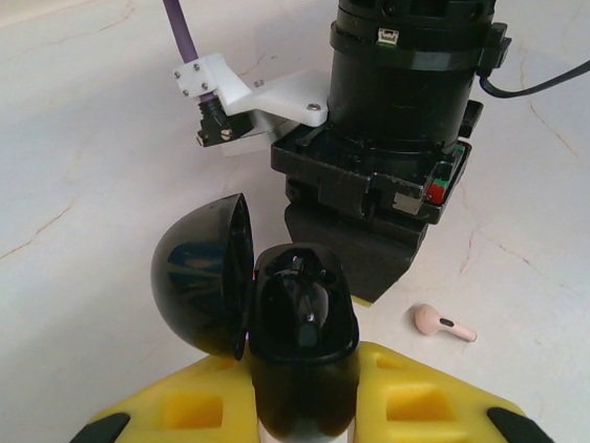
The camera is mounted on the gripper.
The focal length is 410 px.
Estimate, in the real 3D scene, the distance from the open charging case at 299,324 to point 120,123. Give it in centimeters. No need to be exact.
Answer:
31
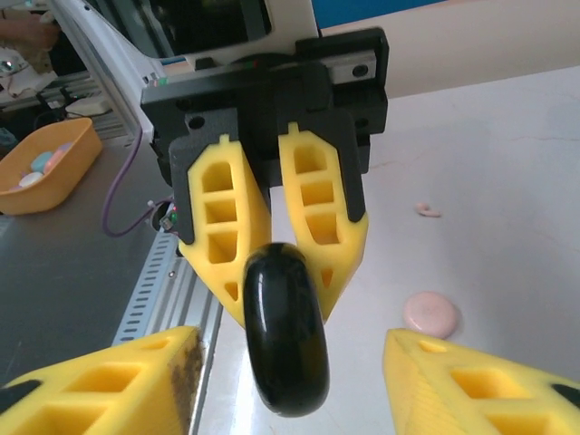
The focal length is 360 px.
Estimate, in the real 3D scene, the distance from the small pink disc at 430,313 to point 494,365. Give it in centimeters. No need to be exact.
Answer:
29
